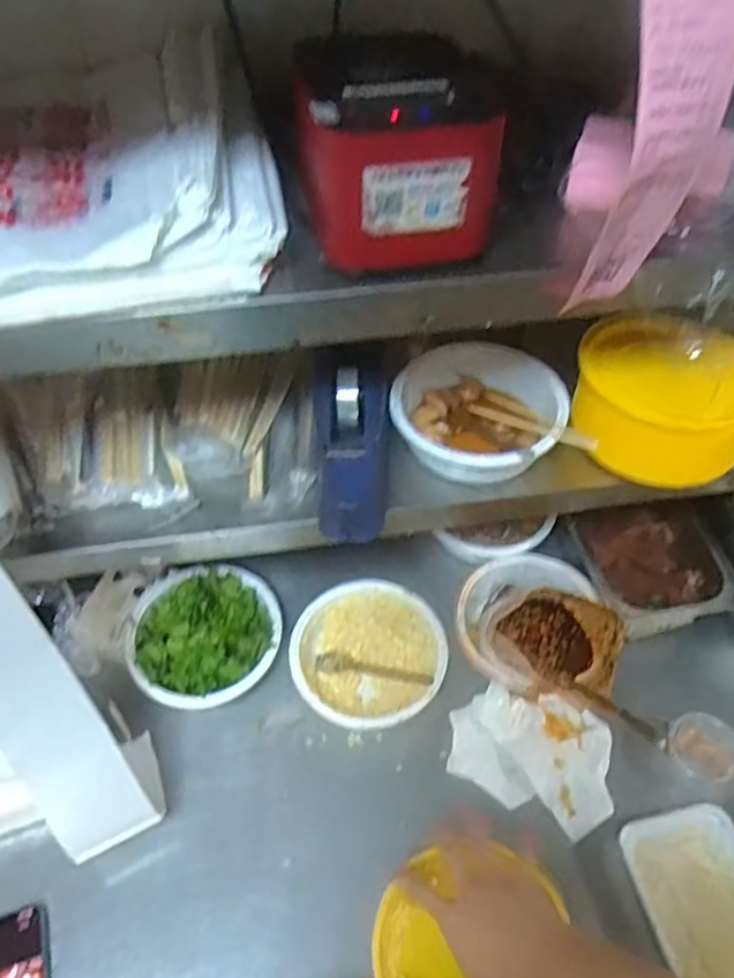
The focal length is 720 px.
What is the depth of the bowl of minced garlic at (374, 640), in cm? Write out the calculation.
Edges: (287, 654), (449, 654)
Actual size ≈ 18.3 cm
Apparent size = 449 - 287 = 162 px
Depth = focal length * actual size / apparent size = 720 * 18.3 / 162 = 81.3 cm
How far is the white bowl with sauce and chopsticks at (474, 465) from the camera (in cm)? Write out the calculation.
Edges: (389, 413), (569, 413)
Actual size ≈ 18.2 cm
Apparent size = 569 - 389 = 180 px
Depth = focal length * actual size / apparent size = 720 * 18.2 / 180 = 72.8 cm
